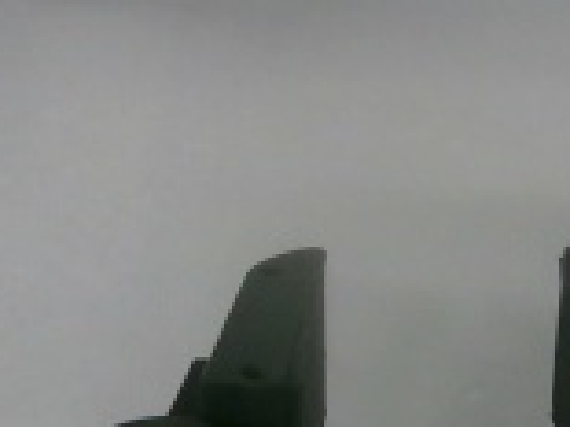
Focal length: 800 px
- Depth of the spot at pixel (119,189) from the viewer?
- 19.0 cm
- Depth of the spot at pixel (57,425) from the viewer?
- 15.2 cm
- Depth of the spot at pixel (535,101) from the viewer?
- 17.0 cm
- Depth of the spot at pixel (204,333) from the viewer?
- 15.5 cm
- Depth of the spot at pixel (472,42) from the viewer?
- 18.8 cm
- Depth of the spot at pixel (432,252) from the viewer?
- 15.2 cm
